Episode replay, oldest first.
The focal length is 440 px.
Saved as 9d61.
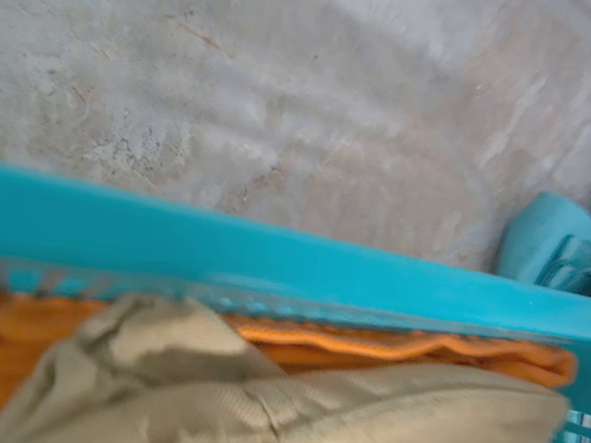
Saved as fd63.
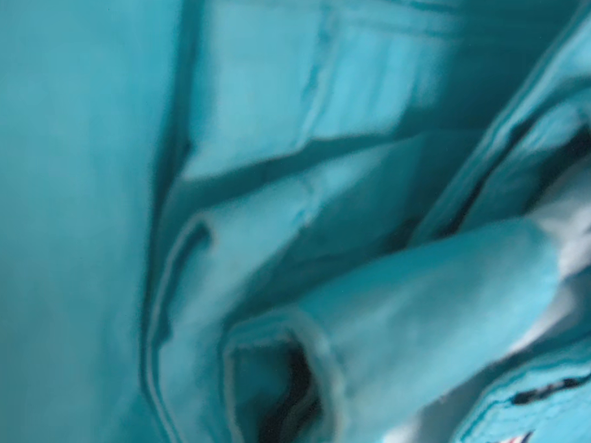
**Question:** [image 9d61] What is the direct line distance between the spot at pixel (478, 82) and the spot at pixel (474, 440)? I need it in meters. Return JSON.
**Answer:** {"estimate_m": 0.191}

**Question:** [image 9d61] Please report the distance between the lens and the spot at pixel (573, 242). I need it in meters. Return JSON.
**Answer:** {"estimate_m": 0.298}

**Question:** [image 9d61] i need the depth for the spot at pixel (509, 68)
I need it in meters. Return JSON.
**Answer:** {"estimate_m": 0.290}

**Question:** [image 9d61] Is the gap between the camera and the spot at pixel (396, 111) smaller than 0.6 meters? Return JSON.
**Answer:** {"estimate": true}

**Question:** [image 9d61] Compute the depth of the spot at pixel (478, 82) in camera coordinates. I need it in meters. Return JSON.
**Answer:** {"estimate_m": 0.276}

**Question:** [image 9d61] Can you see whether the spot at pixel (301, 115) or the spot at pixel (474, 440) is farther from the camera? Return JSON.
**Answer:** {"estimate": "spot at pixel (301, 115)"}

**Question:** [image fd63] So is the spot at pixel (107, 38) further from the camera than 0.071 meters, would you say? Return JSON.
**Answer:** {"estimate": false}

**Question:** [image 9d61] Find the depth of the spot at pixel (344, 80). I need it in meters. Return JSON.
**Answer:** {"estimate_m": 0.224}

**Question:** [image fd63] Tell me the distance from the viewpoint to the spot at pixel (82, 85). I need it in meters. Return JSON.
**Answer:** {"estimate_m": 0.046}

